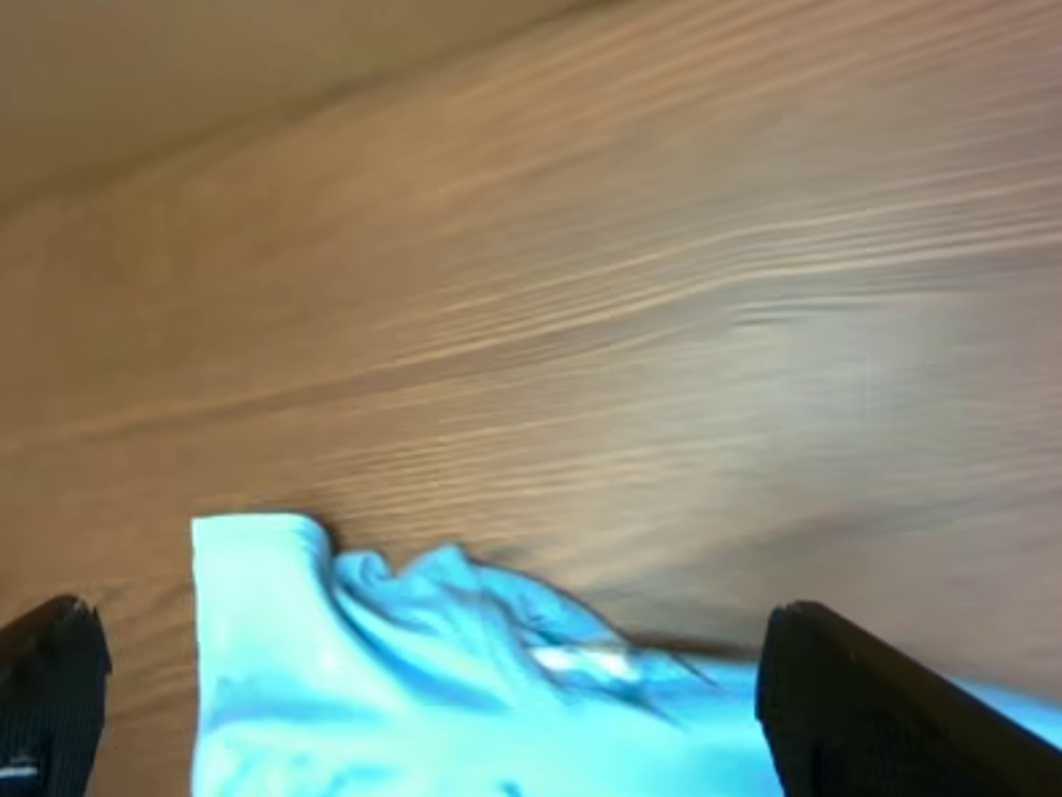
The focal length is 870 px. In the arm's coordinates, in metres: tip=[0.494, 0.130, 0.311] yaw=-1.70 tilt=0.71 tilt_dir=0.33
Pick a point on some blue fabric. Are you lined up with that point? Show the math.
Blue fabric: pixel (418, 691)
Spot straight below the gripper: (688, 541)
Gap right in the picture ≈ -0.117 m
Gap up in the picture ≈ -0.066 m
Picture right, in the arm's axes = (cos(yaw), sin(yaw)) = (cos(-1.70), sin(-1.70)) = (-0.129, -0.992)
Picture up, in the arm's axes = (-sin(yaw), cos(yaw)) = (0.992, -0.129)
Move = gap right × picture right + gap up × picture up = -0.117 × (-0.129, -0.992) + (-0.066) × (0.992, -0.129) = (-0.050, 0.125) m
Goal = tip + move = (0.494, 0.130) + (-0.050, 0.125) = (0.444, 0.255) m
Length of the move = √((-0.050)² + 0.125²) = 0.135 m
Lined up (within 0.02 m)? 0.135 ≥ 0.02, so no
